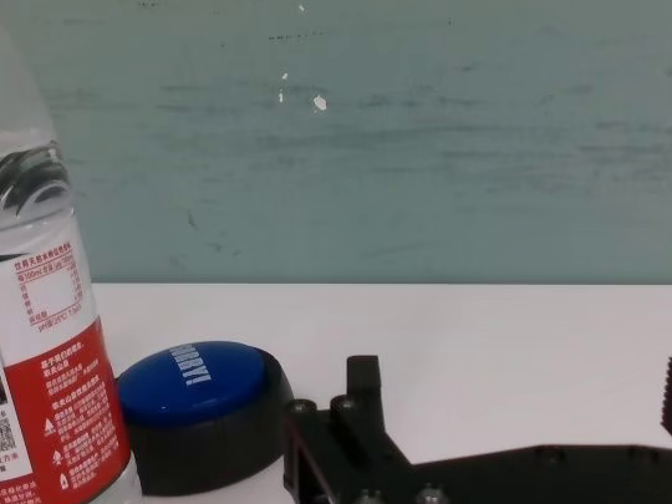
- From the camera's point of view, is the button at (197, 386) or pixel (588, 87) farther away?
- pixel (588, 87)
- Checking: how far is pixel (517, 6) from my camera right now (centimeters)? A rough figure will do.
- 44 centimeters
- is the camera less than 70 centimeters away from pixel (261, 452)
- yes
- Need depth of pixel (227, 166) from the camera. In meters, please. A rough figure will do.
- 0.52 meters
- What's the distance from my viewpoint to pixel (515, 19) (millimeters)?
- 438 millimeters
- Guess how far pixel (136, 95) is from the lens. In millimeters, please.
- 520 millimeters
